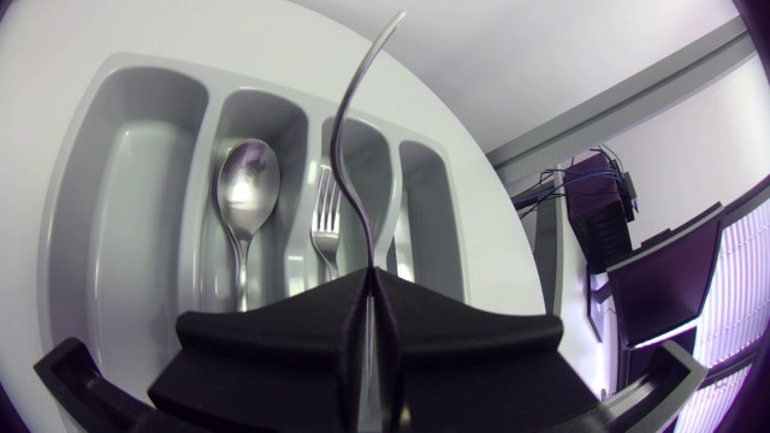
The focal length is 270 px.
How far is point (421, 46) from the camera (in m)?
0.440
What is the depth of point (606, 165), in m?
0.649
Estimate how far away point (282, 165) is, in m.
0.176
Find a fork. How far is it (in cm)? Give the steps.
Location: (325, 229)
Edges: (323, 261), (328, 166)
Span in pixels = √((328 − 323)² + (261 − 166)²) = 95 px
True span ≈ 7.1 cm
Distance = focal length × true span / span in pixels = 270 × 7.1 / 95 = 20.2 cm
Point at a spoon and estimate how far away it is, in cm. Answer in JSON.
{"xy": [249, 173], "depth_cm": 15.8}
